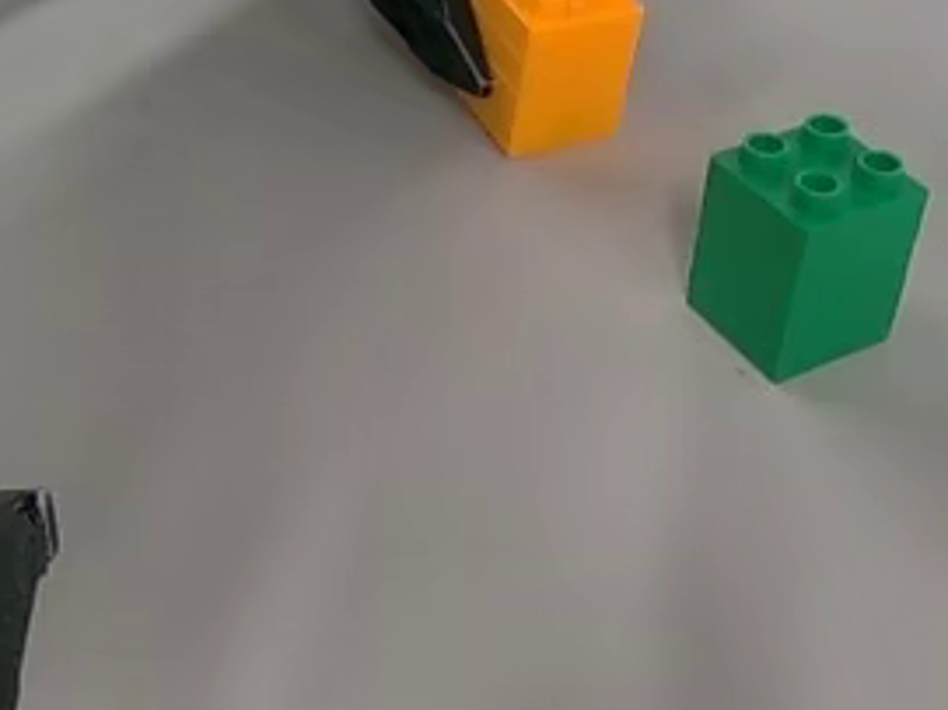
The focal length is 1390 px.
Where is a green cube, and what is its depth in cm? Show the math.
Location: (809, 225)
Edge pixels: (771, 374), (835, 117)
Span in the image = √((835 - 771)² + (374 - 117)²) = 265 px
Physical span ≈ 5.4 cm
Depth = focal length · physical span / span in the image = 1390 · 5.4 / 265 = 28.3 cm
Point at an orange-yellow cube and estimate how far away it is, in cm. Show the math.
Location: (561, 15)
Edge pixels: (486, 43), (636, 47)
Span in the image = √((636 - 486)² + (47 - 43)²) = 150 px
Physical span ≈ 3.6 cm
Depth = focal length · physical span / span in the image = 1390 · 3.6 / 150 = 33.4 cm
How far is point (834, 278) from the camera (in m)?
0.27
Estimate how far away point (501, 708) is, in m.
0.22
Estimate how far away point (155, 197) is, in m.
0.32
